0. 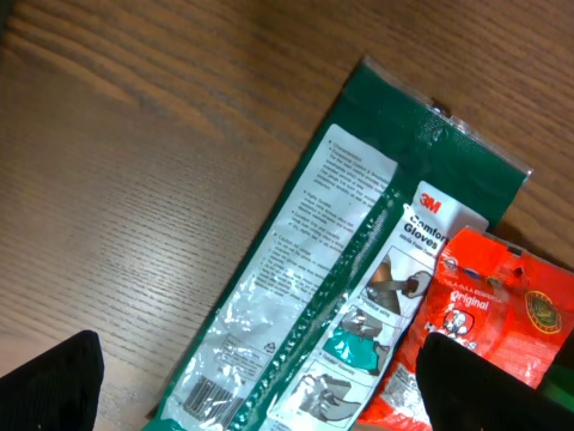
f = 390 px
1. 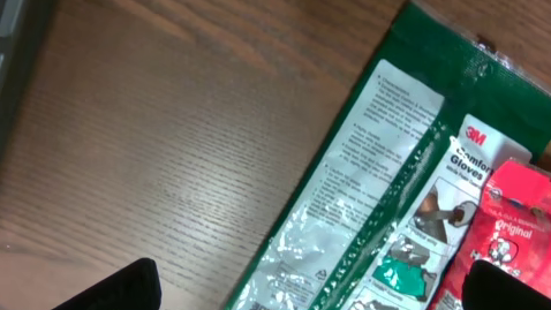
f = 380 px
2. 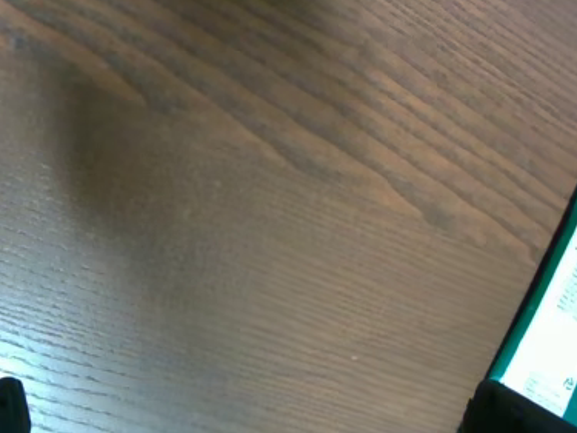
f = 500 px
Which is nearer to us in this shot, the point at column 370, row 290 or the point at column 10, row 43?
point at column 10, row 43
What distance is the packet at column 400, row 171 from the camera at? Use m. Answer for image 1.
0.249
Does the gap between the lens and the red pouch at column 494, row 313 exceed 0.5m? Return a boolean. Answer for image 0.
false
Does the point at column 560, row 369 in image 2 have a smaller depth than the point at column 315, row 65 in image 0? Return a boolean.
false
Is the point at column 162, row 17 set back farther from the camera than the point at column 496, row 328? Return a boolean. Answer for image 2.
false
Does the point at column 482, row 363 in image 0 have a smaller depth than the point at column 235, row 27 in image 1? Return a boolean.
true
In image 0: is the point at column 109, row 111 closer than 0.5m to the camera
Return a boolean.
true
